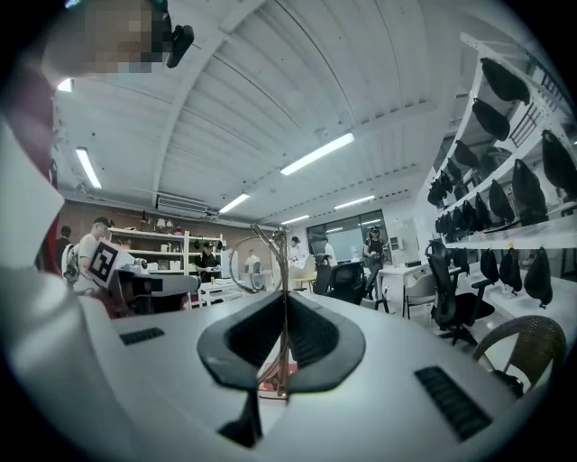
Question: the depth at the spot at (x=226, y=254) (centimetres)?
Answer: The depth is 383.2 centimetres.

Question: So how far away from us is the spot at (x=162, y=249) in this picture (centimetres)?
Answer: It's roughly 257.1 centimetres from the lens.

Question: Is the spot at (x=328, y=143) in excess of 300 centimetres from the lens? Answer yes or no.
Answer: no

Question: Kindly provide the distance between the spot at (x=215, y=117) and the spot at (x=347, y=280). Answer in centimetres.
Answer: roughly 222.6 centimetres

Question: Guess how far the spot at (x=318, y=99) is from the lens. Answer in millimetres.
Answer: About 1265 millimetres.

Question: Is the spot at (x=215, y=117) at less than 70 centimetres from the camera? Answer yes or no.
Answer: no

